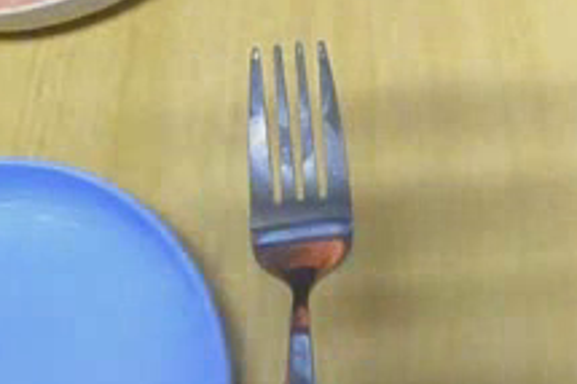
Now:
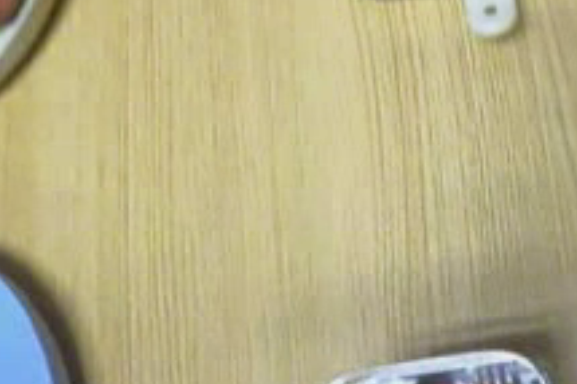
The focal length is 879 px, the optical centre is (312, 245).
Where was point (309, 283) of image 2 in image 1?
[564, 252]
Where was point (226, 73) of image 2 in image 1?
[443, 26]
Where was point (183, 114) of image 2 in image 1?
[387, 59]
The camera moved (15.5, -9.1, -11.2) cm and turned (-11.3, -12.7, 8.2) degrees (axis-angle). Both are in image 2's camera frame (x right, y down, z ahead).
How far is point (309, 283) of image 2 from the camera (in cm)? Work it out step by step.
In image 1: (564, 252)
Lens distortion: too large to triangulate
Depth by eye: about 39.4 cm
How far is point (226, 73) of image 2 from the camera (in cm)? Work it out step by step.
In image 1: (443, 26)
Lens distortion: too large to triangulate
Depth by eye: about 43.1 cm
